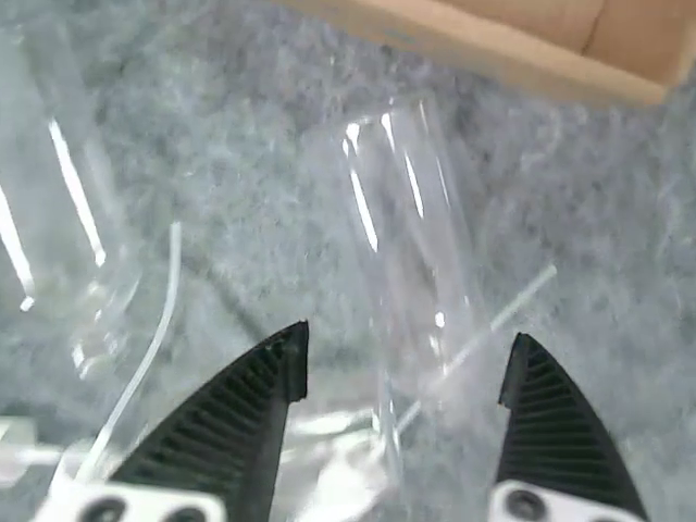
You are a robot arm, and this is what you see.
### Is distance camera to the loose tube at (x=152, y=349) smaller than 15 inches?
yes

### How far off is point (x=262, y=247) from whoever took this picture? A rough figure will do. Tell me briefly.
Along the camera's viewing axis, point (x=262, y=247) is 7 inches out.

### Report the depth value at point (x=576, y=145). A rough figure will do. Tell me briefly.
Point (x=576, y=145) appears at a camera distance of 7 inches.

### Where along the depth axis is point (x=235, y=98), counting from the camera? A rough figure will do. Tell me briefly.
Point (x=235, y=98) appears at a camera distance of 7 inches.

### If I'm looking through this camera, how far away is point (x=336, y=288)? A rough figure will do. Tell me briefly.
Measured from the camera, point (x=336, y=288) is 7 inches away.

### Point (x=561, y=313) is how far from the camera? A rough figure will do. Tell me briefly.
The distance from the camera to point (x=561, y=313) is 8 inches.

